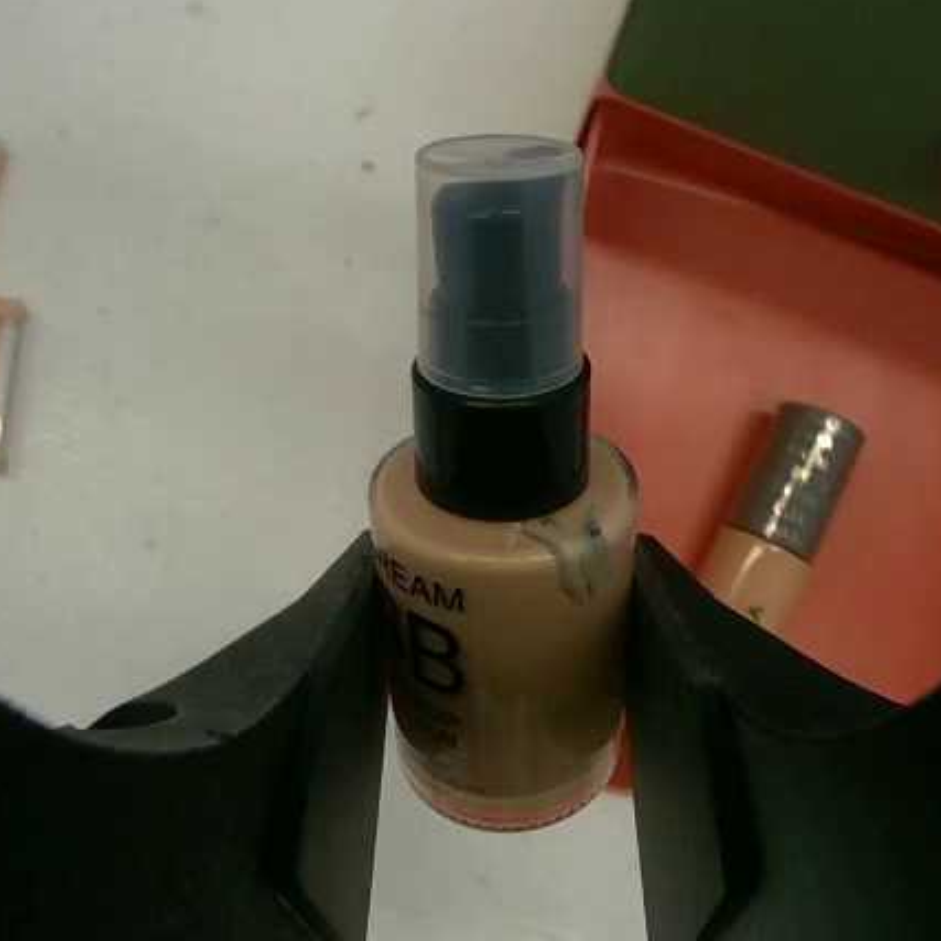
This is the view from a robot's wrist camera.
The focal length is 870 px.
The z-distance from the camera to the grey cap is 27.1 cm.
Width-wise, the grey cap comes in at 2.6 cm.
From the lens, the tan foundation bottle seen at 505,512 is about 10.8 cm away.
